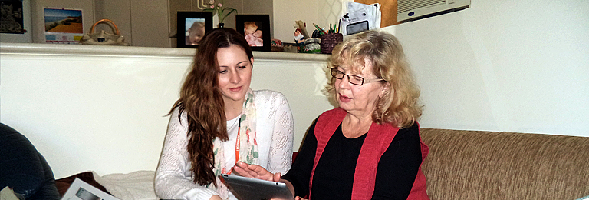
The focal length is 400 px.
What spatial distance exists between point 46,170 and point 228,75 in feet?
2.43

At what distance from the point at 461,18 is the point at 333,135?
0.74 metres

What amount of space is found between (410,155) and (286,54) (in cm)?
106

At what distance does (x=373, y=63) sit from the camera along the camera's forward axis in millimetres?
1244

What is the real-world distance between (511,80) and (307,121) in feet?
3.50

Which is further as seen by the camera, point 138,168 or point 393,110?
point 138,168

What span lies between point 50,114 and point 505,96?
174 centimetres

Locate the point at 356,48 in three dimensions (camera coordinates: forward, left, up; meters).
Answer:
(1.25, -0.19, 0.16)

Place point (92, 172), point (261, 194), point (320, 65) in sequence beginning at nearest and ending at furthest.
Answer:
point (261, 194) → point (92, 172) → point (320, 65)

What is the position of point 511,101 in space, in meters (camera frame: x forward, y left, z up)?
(1.43, -0.78, -0.01)

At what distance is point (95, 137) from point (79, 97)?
0.18 m

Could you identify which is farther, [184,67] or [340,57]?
[184,67]

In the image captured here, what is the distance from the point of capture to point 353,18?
7.41ft

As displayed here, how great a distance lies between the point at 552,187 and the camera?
3.69ft

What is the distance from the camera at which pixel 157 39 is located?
168 inches

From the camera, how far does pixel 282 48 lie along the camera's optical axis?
7.72 ft

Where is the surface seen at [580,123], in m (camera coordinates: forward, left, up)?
(1.25, -0.90, -0.07)

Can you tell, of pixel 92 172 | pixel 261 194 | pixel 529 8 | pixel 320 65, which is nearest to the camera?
pixel 261 194

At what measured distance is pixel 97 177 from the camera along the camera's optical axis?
162 cm

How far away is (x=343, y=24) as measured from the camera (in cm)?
234

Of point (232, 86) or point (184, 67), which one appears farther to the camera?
point (184, 67)

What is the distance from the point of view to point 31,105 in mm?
1533

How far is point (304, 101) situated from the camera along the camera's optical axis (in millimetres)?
2188
